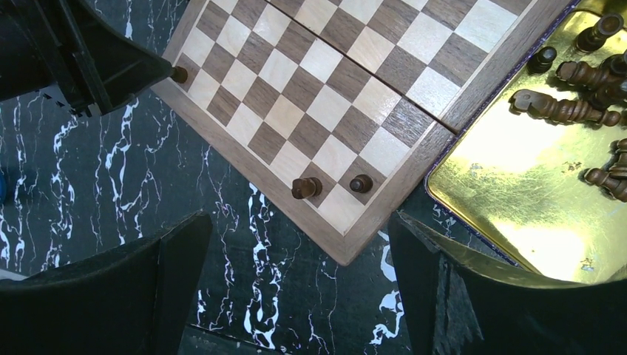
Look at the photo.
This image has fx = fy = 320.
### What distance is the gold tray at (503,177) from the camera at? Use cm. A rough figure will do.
25

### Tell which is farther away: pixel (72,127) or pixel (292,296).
pixel (72,127)

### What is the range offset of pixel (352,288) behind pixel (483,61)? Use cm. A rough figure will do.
7

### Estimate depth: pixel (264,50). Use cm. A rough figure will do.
30

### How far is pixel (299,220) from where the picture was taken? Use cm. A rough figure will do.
29

